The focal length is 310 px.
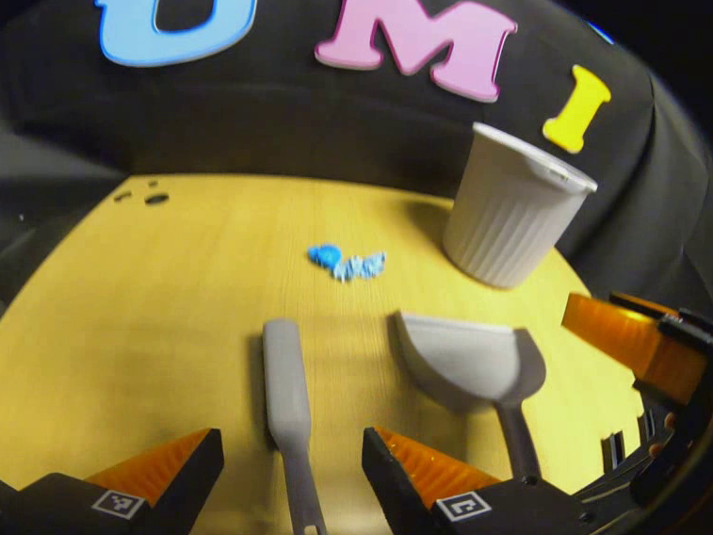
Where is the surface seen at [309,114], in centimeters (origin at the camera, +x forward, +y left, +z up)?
(50.3, 7.2, 33.4)

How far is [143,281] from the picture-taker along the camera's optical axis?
0.331 meters

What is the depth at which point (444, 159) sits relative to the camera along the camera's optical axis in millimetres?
607

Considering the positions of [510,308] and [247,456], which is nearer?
[247,456]

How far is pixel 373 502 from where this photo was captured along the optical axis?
193 millimetres

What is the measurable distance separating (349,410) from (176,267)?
0.310 meters

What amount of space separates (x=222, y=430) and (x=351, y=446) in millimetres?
124

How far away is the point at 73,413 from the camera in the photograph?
0.548 feet

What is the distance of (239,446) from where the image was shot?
21.1 centimetres

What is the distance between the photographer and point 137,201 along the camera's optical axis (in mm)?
476

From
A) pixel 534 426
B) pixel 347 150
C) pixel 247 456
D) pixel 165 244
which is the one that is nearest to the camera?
pixel 247 456

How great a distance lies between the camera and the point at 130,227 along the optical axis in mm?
412

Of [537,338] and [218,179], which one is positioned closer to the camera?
[537,338]

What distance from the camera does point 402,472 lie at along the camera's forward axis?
96 mm

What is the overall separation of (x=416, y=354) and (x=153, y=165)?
26.38 inches

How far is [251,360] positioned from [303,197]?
39.8 cm

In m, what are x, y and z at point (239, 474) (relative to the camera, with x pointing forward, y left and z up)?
(0.189, 0.092, -0.205)

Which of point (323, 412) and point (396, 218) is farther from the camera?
point (396, 218)

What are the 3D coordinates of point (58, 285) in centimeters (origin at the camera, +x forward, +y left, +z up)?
(27.9, 42.8, -1.6)

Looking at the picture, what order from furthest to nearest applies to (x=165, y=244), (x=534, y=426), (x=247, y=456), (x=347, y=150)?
(x=347, y=150), (x=165, y=244), (x=534, y=426), (x=247, y=456)

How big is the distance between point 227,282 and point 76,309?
0.726ft

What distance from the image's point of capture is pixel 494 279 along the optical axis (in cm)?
47.8

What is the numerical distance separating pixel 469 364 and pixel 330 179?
50.7cm
